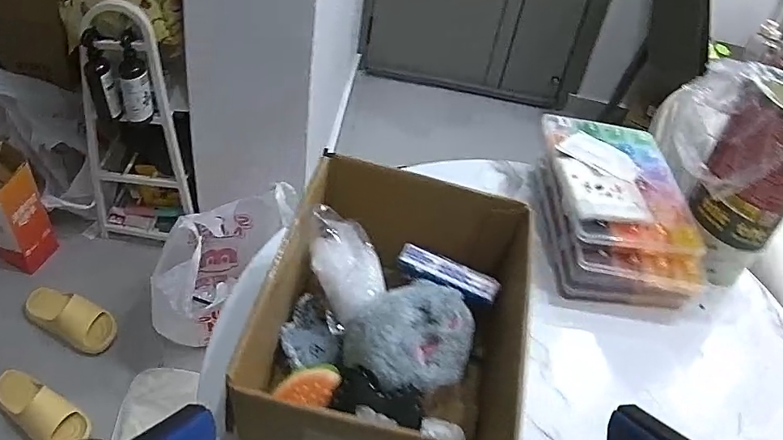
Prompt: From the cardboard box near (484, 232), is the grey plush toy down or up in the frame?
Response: down

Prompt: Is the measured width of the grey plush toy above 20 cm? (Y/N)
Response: N

